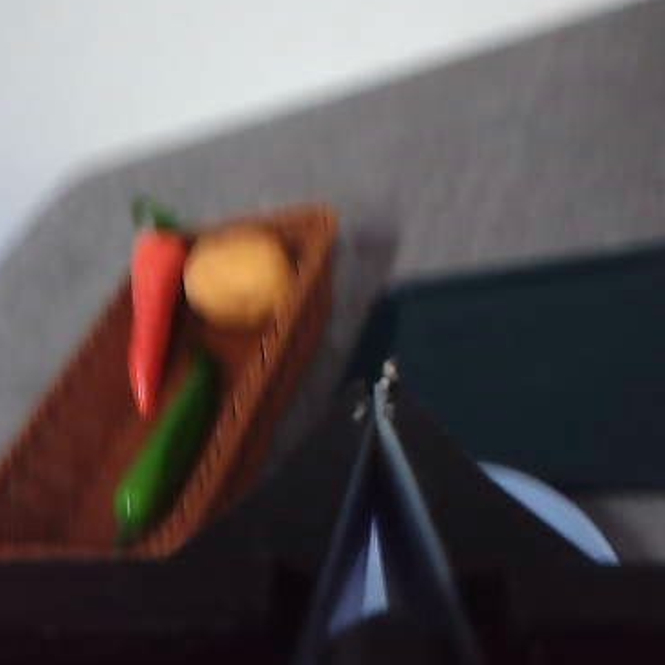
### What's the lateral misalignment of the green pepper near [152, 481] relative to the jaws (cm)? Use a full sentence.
The left/right displacement of the green pepper near [152, 481] relative to the tool tip is 13.3 cm to the left.

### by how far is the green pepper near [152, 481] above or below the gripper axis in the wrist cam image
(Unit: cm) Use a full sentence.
In tool coordinates, the vertical delta from the gripper's pointing axis to the green pepper near [152, 481] is 24.0 cm down.

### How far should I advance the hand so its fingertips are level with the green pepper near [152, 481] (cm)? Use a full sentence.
The fingertips would draw level with the green pepper near [152, 481] after a forward move of 29.4 cm.

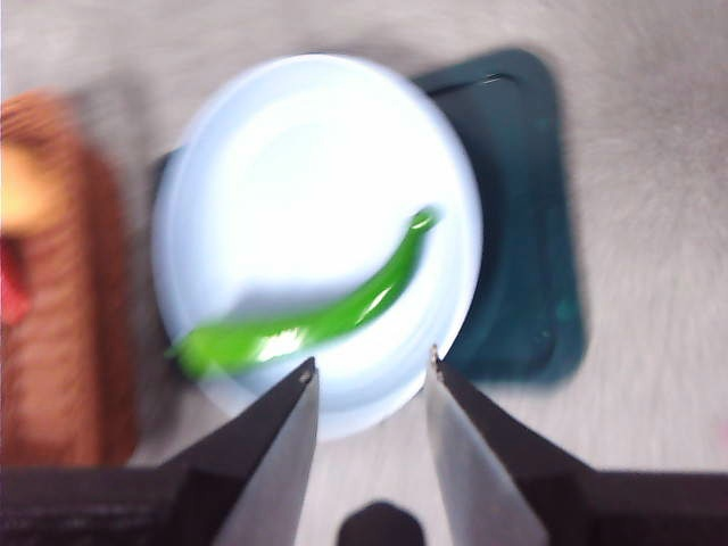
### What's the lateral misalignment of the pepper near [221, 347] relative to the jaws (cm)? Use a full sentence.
The left/right displacement of the pepper near [221, 347] relative to the tool tip is 8.3 cm to the left.

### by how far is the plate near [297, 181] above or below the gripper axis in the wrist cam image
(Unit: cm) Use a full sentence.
In tool coordinates, the vertical delta from the gripper's pointing axis to the plate near [297, 181] is 1.3 cm up.

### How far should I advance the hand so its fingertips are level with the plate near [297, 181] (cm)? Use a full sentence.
The fingertips would draw level with the plate near [297, 181] after a forward move of 18.3 cm.

